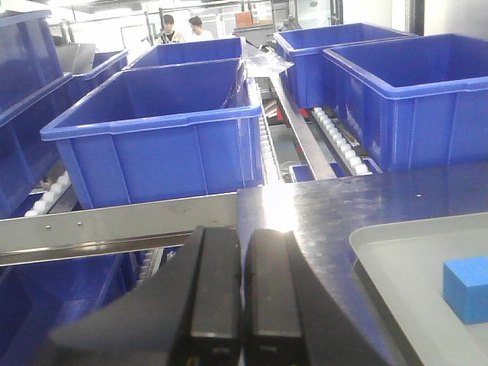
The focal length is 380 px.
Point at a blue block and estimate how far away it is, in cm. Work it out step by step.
Location: (466, 279)
Opposite edges: (465, 258), (465, 323)
Apparent size = 323 - 258 = 65 px
Real size: about 5.0 cm
Depth = focal length * real size / apparent size = 380 * 5.0 / 65 = 29.2 cm
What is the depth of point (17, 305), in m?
1.230
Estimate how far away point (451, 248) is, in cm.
38.9
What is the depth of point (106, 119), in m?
0.828
